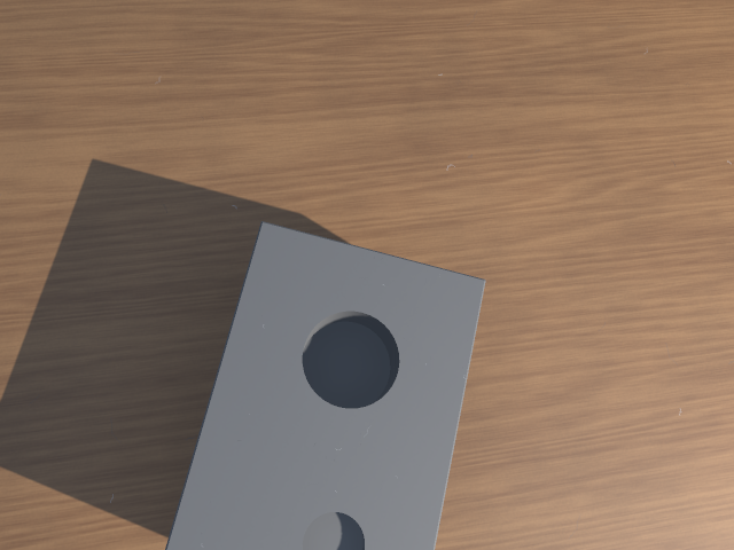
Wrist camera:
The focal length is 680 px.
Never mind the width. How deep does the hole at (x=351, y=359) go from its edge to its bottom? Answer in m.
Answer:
0.015 m
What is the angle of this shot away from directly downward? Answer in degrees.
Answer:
16°
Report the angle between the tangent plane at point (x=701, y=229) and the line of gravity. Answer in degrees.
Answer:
90°
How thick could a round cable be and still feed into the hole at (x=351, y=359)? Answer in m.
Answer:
0.026 m
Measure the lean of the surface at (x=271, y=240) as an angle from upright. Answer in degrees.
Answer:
90°
